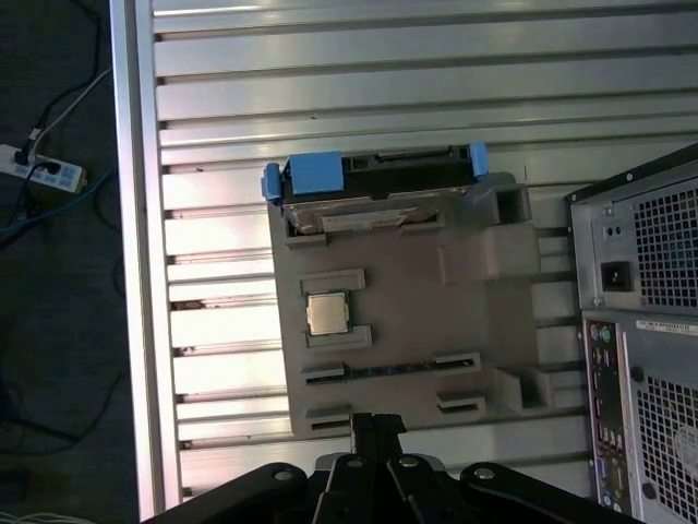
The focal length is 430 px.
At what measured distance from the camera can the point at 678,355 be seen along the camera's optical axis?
0.872 ft

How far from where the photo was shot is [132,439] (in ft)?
3.894

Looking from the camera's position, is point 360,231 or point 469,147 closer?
point 469,147

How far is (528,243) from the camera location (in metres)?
0.234

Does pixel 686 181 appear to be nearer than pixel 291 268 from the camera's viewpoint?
Yes

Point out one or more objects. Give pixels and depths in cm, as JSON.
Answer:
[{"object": "small square silver chip", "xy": [326, 313], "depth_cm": 35.5}, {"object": "holder", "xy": [436, 307], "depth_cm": 37.1}, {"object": "disk", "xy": [371, 188], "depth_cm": 22.4}]

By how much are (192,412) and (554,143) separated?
398 mm

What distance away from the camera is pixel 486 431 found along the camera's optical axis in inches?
14.79

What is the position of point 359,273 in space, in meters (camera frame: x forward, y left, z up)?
(0.360, -0.010, -0.004)

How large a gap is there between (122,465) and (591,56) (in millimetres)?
1376

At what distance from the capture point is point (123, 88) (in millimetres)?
377

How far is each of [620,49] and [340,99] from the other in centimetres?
26.2

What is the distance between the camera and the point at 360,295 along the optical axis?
0.368 meters

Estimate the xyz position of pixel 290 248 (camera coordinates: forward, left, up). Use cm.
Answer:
(36.8, 4.8, 1.7)

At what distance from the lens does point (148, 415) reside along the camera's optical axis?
0.368m

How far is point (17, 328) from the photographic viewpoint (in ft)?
3.887

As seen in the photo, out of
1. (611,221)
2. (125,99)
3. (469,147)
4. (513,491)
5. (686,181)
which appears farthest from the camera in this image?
(125,99)

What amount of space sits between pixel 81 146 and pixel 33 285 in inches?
16.16
